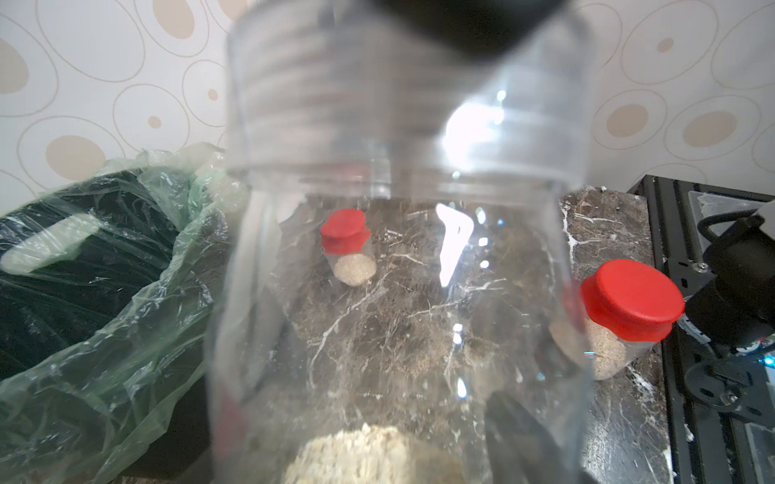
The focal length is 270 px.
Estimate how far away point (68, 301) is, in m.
0.25
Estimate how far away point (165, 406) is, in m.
0.16
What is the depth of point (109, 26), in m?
0.38
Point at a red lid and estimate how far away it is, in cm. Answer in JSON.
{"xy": [633, 301], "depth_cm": 23.9}
